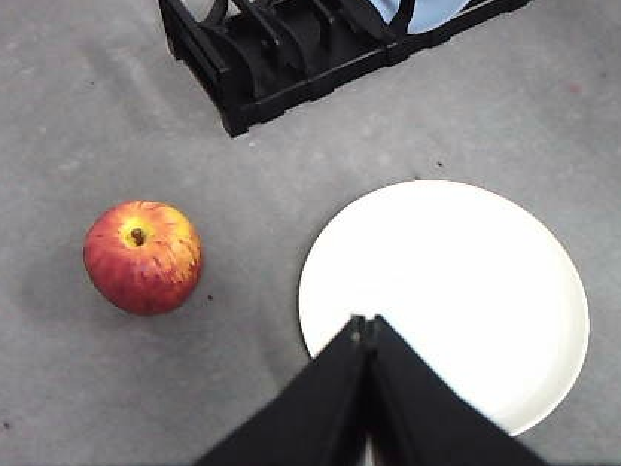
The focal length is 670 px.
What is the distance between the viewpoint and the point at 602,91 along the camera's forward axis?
59.8 centimetres

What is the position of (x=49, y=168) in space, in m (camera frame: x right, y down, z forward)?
(-0.206, -0.052, 0.558)

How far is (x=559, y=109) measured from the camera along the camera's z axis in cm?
58.8

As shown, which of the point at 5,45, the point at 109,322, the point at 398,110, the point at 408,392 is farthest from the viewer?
the point at 5,45

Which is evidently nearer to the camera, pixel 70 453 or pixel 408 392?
pixel 408 392

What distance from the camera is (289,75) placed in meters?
0.58

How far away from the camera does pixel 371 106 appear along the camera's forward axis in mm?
592

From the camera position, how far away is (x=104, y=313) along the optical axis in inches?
19.41

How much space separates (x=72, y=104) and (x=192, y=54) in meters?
0.11

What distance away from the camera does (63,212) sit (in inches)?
21.14

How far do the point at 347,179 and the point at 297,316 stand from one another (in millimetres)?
127

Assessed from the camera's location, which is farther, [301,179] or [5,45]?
[5,45]

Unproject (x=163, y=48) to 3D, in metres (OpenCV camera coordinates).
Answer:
(-0.135, -0.170, 0.628)

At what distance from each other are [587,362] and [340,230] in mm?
200

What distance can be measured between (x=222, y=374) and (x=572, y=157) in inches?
13.28

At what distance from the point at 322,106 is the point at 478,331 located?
243 millimetres

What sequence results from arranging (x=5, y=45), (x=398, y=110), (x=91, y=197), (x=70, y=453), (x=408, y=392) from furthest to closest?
(x=5, y=45), (x=398, y=110), (x=91, y=197), (x=70, y=453), (x=408, y=392)

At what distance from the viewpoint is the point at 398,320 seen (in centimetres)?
47.7

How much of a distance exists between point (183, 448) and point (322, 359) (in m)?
0.36

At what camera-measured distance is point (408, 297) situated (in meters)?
0.49

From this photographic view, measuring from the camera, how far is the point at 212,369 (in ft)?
1.54

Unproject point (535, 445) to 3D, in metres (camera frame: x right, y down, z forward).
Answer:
(0.146, 0.139, 0.438)

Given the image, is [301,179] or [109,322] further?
[301,179]
